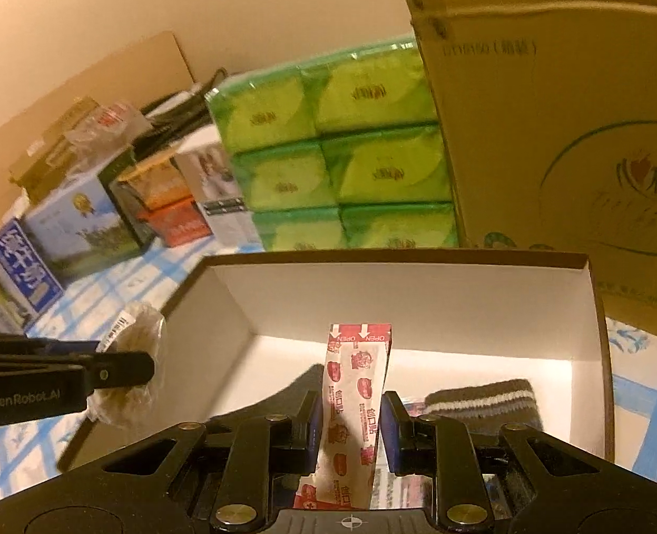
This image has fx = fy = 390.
Compared with the spot at pixel 568,25, the spot at pixel 215,353 is farther from the lens by 206 millimetres.
The scene depth at the spot at pixel 573,243 is 290 millimetres.
The spot at pixel 280,142 sits 431 millimetres from the camera.
Along the camera's viewing axis, the spot at pixel 176,65 is 1554 millimetres out.
The z-distance from the camera to the spot at pixel 496,291 is 271 millimetres.
The scene depth at the spot at pixel 471,195 is 352 millimetres.
